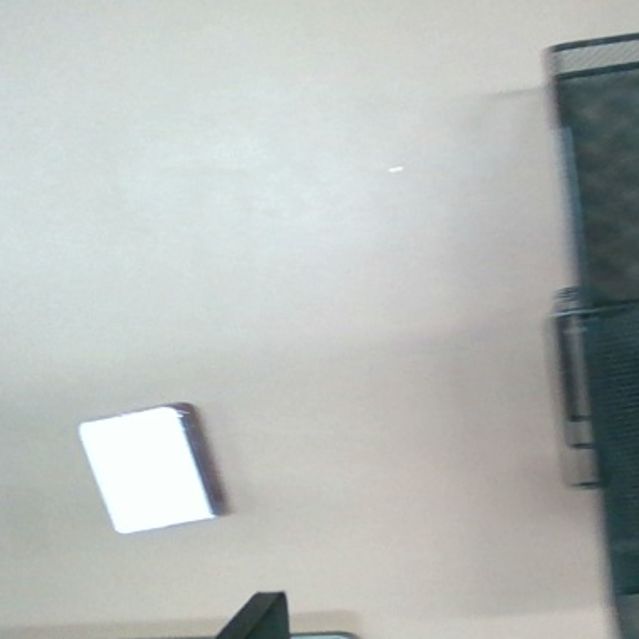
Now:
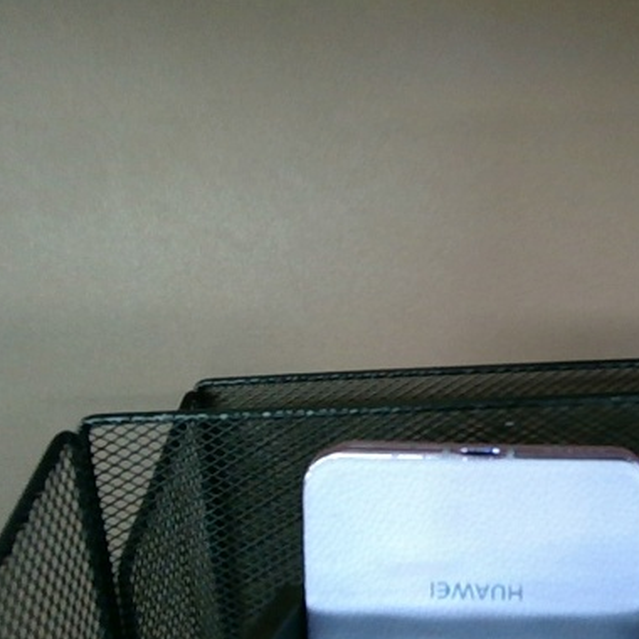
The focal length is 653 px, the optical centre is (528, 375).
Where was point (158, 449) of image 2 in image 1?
[551, 100]
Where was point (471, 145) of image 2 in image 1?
out of view
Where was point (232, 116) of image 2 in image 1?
out of view
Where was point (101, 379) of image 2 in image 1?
[489, 85]
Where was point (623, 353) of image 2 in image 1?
out of view
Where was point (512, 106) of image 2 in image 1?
out of view
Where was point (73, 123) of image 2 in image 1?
out of view
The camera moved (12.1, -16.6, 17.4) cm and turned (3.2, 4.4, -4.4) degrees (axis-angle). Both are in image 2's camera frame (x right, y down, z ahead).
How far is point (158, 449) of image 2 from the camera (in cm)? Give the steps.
Match in image 1: (551, 100)
Lens distortion: small
Corrected for the turn = (551, 100) rotated by (-3.2, -4.4, 4.4) degrees = (520, 143)
Disparity in x = 520 - 158 = 362 px
Pixels from centre = 520 - 528 = -8 px
Depth = (focal length * move right - pixels from centre * move ahead) / disparity = (653 * 12.1 - (-8) * 17.4) / 362 = (7901.3 - (-139.2)) / 362 = 8040.5 / 362 = 22.2 cm
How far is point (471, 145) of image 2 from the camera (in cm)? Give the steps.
Match in image 1: out of view, so can't triangulate
Depth: about 24.3 cm
